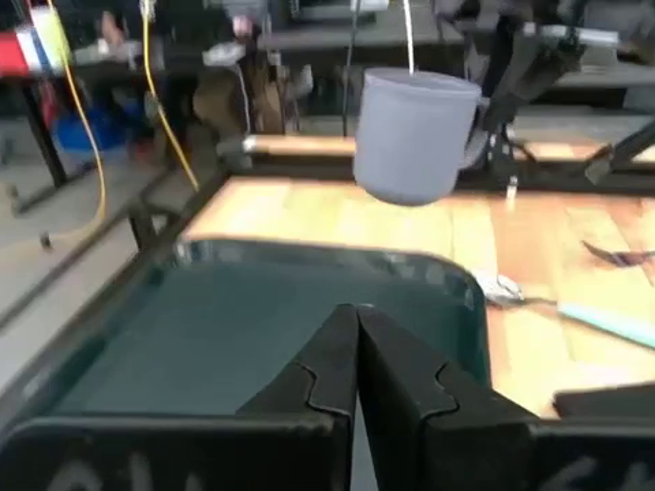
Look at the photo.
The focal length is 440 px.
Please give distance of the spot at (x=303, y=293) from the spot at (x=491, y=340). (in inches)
roughly 7.2 inches
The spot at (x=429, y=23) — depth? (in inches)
roughly 36.3 inches
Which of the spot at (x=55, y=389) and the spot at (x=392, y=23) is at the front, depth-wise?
the spot at (x=55, y=389)
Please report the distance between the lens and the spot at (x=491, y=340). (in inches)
roughly 15.7 inches
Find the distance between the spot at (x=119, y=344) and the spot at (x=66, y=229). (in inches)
roughly 85.0 inches
